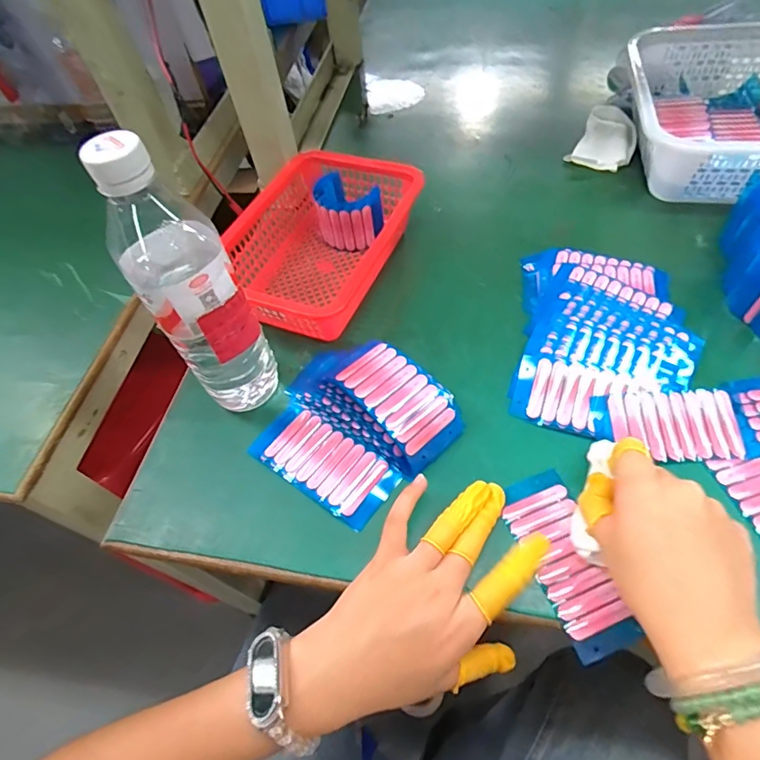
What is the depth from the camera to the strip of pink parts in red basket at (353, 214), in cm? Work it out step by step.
Edge pixels: (336, 171), (336, 249)
Real size across the line of sight ~ 8.5 cm
Size in the image = 249 - 171 = 78 px
Focal length ~ 480 px
Depth = focal length * real size / size in the image = 480 * 8.5 / 78 = 52.3 cm
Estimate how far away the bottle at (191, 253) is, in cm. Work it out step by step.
Edge pixels: (93, 137), (267, 401)
Real size across the line of sight ~ 22.8 cm
Size in the image = sqrt((267 - 93)**2 + (401 - 137)**2) = 316 px
Depth = focal length * real size / size in the image = 480 * 22.8 / 316 = 34.6 cm
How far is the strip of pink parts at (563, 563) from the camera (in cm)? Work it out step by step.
Edge pixels: (523, 478), (617, 651)
Real size across the line of sight ~ 13.5 cm
Size in the image = sqrt((617 - 523)**2 + (651 - 478)**2) = 197 px
Depth = focal length * real size / size in the image = 480 * 13.5 / 197 = 32.9 cm
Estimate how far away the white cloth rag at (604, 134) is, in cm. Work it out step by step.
Edge pixels: (616, 105), (580, 166)
Real size across the line of sight ~ 8.6 cm
Size in the image = sqrt((616 - 580)**2 + (166 - 105)**2) = 71 px
Depth = focal length * real size / size in the image = 480 * 8.6 / 71 = 58.1 cm
